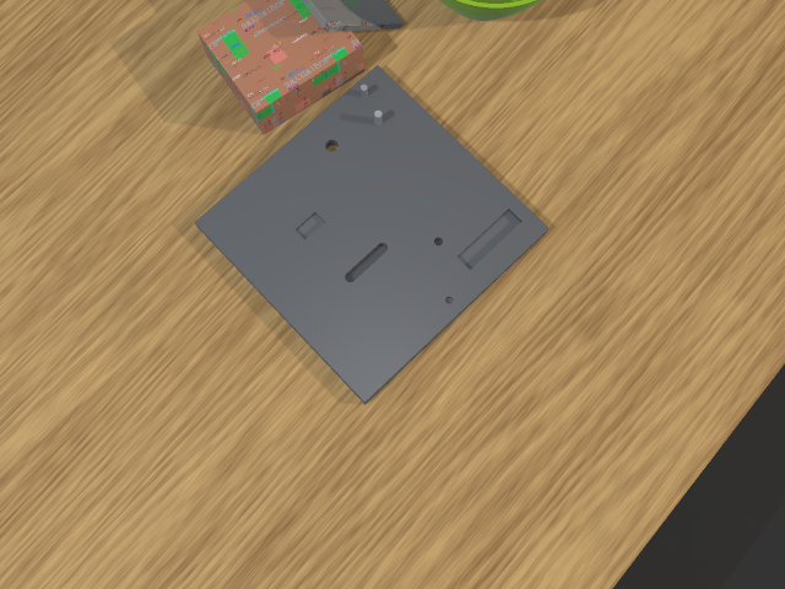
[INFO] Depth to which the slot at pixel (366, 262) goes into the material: 0.7 centimetres
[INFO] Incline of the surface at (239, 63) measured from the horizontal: 0°
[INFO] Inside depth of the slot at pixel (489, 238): 0.4 centimetres
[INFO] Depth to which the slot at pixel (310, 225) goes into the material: 0.3 centimetres
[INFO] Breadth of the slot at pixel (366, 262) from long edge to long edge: 0.7 centimetres
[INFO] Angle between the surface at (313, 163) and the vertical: 90°
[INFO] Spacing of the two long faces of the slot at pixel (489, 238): 1.3 centimetres
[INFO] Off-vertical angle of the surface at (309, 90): 0°
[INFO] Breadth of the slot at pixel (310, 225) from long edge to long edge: 1.0 centimetres
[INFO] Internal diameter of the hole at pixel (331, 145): 0.9 centimetres
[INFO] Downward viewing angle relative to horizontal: 76°
